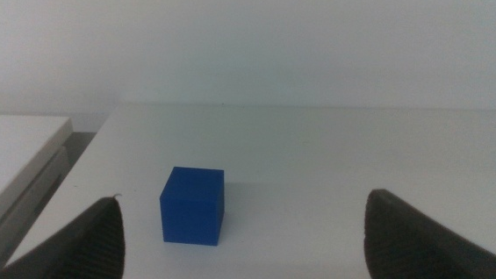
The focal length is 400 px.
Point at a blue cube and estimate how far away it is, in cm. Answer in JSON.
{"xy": [191, 204], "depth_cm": 34.3}
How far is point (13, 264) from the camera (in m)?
0.083
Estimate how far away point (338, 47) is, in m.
0.599
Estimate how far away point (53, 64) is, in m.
0.630
